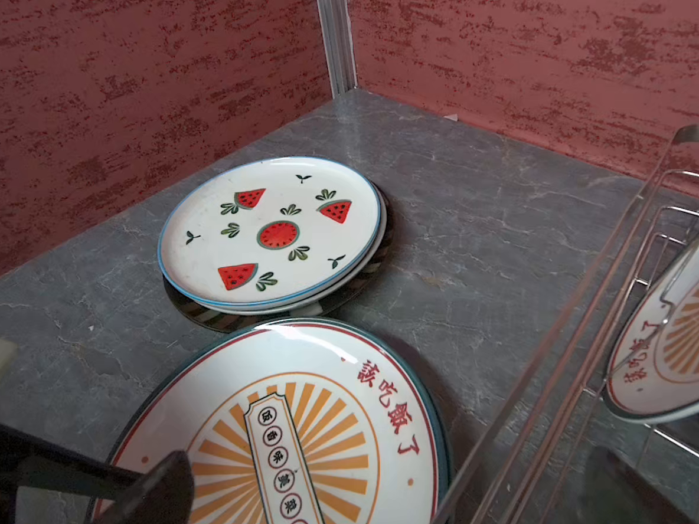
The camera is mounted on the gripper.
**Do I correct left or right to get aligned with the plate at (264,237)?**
left

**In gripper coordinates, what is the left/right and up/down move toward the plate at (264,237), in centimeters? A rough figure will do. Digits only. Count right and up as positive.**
[-11, -8]

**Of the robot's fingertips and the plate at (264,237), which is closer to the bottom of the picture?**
the robot's fingertips

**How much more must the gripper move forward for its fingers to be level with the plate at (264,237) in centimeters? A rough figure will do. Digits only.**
28

